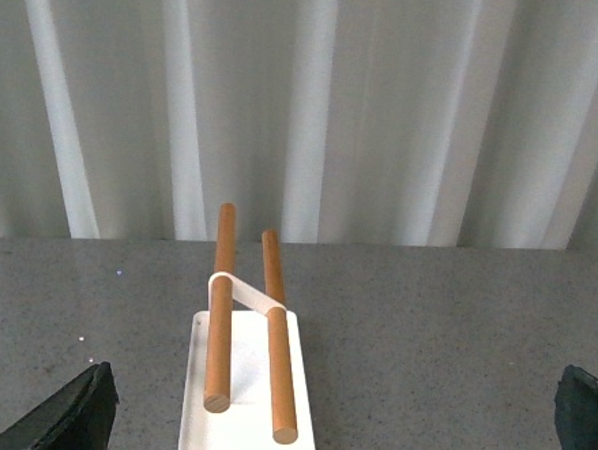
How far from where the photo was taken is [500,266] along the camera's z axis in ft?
2.358

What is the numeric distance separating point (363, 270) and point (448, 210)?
5.81 inches

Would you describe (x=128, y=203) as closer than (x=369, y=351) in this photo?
No

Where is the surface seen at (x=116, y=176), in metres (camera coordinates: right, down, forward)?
(-0.235, -0.062, 0.698)

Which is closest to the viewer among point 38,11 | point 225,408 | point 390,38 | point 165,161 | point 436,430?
point 225,408

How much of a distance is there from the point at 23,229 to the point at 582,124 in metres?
0.736

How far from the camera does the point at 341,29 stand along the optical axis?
2.001 feet

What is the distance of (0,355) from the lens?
0.504 meters

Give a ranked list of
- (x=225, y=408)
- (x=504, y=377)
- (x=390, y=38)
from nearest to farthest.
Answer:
(x=225, y=408)
(x=504, y=377)
(x=390, y=38)

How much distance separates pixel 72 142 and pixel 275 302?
0.379m

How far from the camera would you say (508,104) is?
0.695 m

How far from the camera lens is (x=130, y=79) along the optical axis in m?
0.658

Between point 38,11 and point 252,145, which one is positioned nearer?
point 38,11

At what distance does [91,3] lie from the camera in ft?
1.958

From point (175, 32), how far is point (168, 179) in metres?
0.195

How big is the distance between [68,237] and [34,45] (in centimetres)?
26.9

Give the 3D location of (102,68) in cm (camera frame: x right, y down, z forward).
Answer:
(-22.5, -17.8, 63.2)

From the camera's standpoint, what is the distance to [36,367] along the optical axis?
491mm

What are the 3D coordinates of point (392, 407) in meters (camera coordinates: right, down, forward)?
(0.083, 0.161, 0.472)

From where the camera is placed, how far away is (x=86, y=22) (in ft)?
1.963

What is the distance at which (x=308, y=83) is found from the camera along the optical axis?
2.111 feet

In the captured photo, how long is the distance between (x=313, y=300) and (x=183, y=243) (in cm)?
21.2

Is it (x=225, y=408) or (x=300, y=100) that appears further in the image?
(x=300, y=100)
